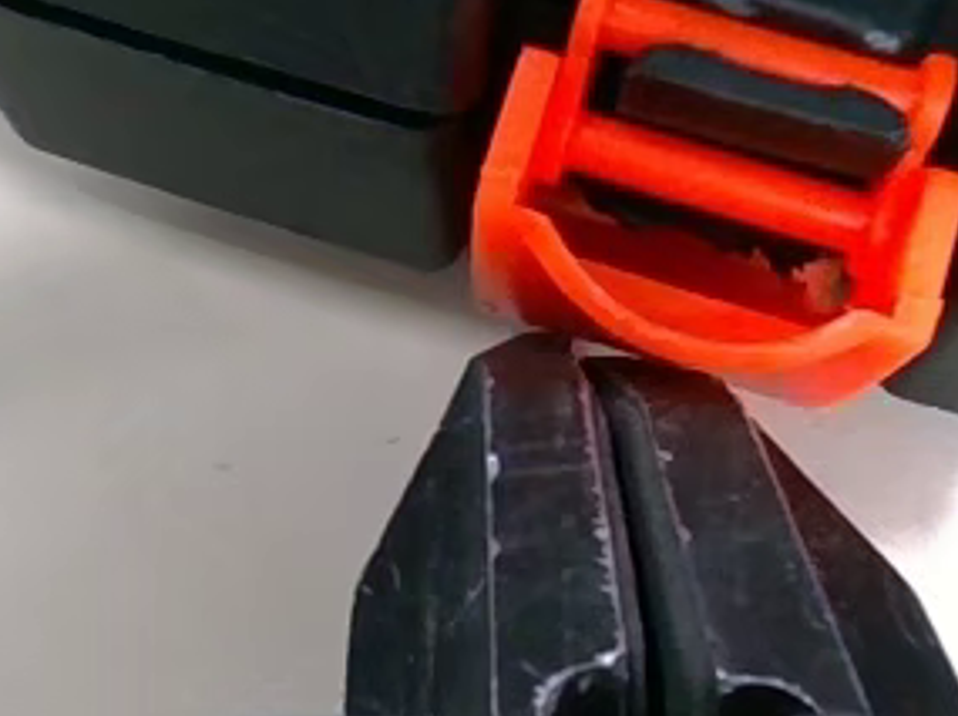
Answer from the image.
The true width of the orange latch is 2.8 cm.
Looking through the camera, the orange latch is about 8.4 cm away.
